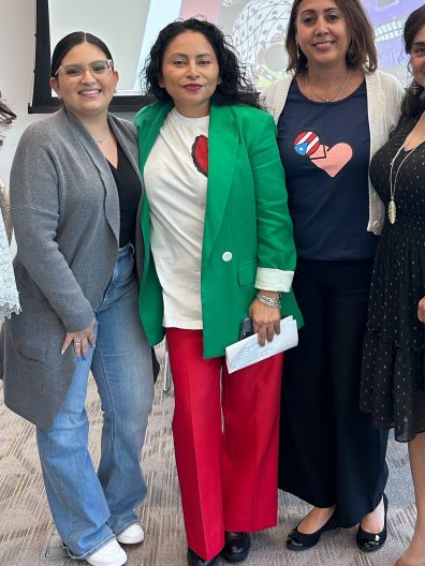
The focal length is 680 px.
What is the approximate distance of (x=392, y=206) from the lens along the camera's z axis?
1739mm

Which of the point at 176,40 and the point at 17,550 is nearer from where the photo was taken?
the point at 176,40

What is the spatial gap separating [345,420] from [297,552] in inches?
17.8

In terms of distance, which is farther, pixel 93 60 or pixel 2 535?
pixel 2 535

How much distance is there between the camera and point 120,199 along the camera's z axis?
5.84 feet

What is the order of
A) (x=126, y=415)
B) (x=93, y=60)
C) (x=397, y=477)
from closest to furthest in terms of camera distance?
(x=93, y=60)
(x=126, y=415)
(x=397, y=477)

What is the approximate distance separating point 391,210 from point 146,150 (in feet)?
2.18

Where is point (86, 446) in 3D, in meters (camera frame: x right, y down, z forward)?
(-0.35, 0.45, 1.94)

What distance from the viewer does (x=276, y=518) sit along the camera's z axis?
84.9 inches

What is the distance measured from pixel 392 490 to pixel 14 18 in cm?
330

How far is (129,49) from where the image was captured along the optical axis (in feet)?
13.0

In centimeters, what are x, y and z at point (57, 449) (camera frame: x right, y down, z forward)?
(-43, 46, 193)

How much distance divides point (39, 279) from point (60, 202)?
0.20 m

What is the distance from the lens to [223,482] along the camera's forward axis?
6.84 feet

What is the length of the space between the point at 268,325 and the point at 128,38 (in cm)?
270

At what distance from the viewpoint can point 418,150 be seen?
1.67m

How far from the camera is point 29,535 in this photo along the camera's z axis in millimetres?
2248

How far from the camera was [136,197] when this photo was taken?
5.96 feet

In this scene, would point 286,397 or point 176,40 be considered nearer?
point 176,40

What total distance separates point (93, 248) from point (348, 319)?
728mm

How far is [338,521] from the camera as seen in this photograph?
217 centimetres

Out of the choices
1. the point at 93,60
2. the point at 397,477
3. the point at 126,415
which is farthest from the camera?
the point at 397,477

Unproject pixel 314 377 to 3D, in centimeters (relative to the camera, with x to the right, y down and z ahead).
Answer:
(30, 27, 203)
